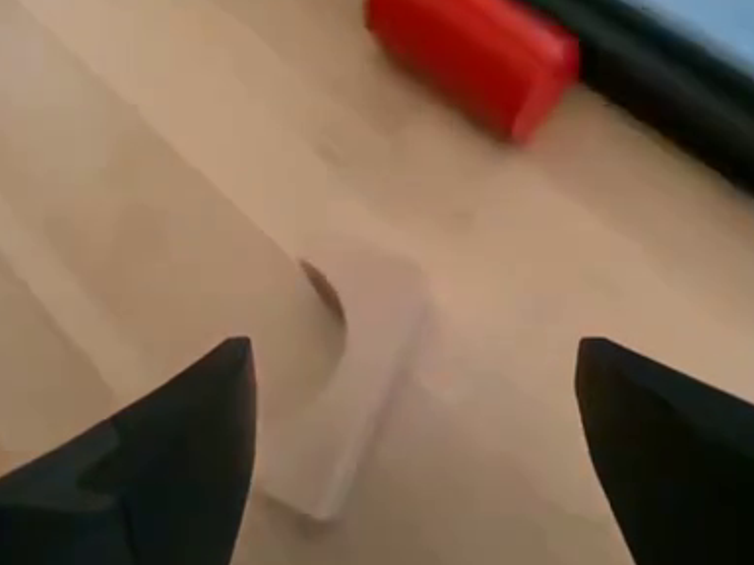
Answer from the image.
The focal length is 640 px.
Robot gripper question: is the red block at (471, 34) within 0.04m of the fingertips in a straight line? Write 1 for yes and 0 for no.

0

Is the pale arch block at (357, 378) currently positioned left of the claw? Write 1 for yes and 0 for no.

1

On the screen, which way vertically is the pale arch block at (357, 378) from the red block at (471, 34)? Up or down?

down

